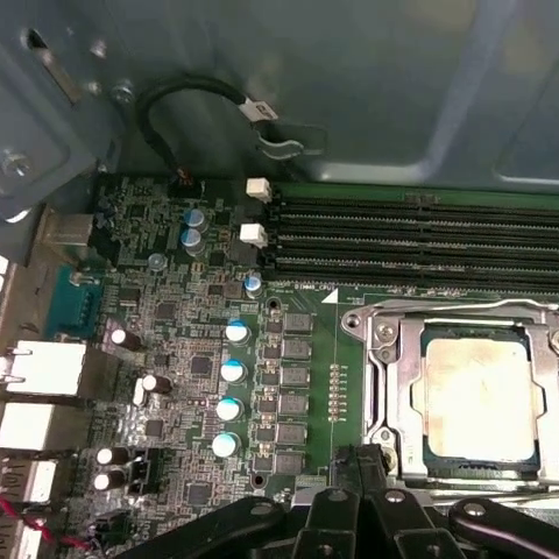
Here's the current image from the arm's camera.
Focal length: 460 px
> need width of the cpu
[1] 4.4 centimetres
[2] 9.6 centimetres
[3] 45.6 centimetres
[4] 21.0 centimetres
1
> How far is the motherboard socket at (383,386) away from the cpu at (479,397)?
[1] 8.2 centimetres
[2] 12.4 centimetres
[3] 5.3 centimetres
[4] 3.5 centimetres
4
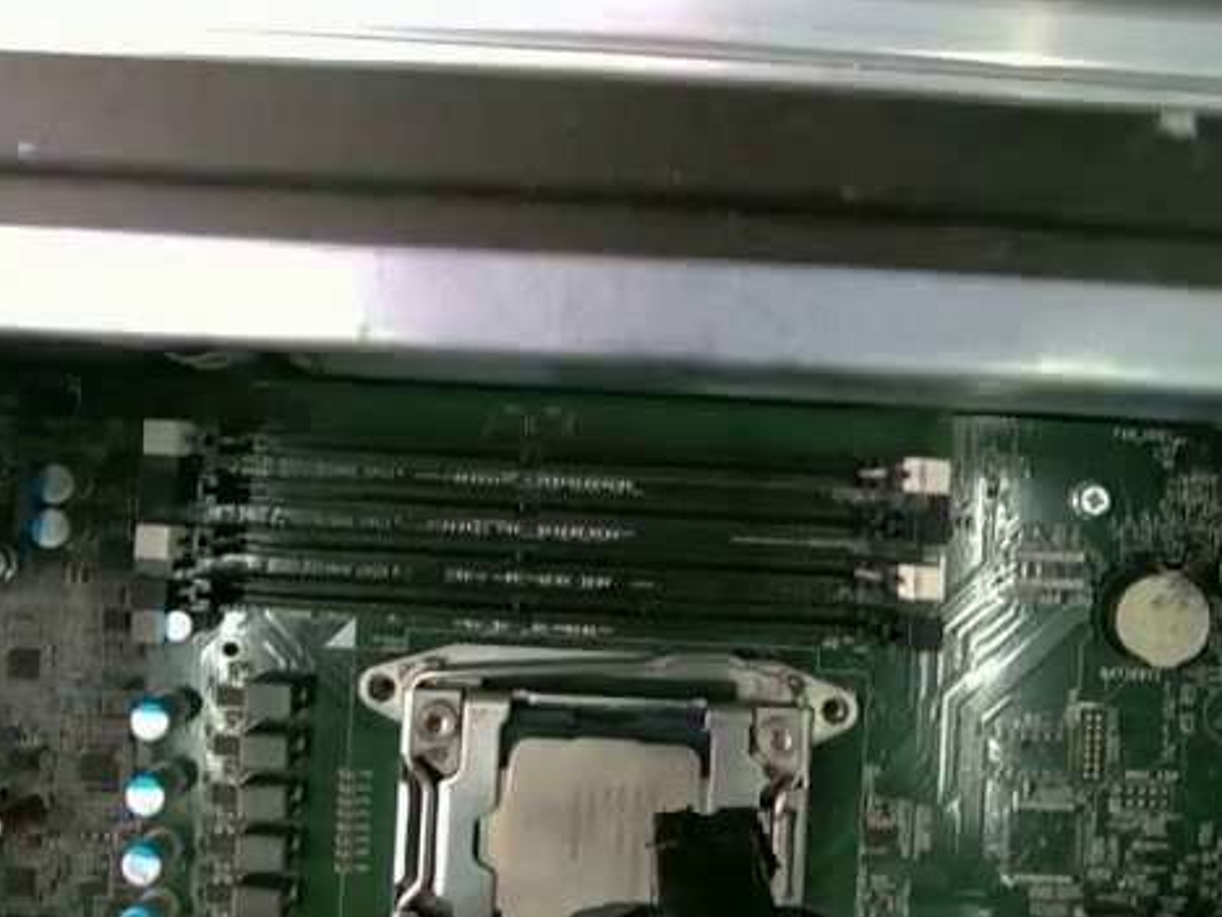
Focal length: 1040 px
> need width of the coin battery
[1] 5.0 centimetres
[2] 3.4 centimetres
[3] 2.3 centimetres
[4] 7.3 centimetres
3
